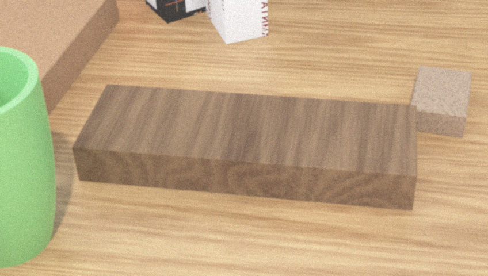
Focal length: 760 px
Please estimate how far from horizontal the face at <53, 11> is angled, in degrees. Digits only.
0
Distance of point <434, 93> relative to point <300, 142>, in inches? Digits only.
4.3
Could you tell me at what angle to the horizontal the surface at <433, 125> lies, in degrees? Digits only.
90
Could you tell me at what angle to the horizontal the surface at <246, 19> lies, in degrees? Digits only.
90
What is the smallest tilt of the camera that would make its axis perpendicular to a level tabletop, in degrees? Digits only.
52
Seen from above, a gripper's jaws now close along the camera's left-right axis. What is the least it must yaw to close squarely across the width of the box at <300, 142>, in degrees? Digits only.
79
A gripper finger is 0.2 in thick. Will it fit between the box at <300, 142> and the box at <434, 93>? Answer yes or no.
yes
